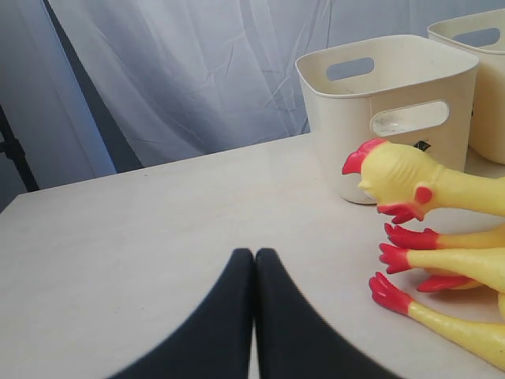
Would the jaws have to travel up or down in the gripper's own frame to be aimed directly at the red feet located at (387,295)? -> Move the gripper down.
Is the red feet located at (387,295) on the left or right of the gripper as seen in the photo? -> Right!
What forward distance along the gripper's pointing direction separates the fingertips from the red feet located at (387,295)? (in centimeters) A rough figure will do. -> Still 16 cm.
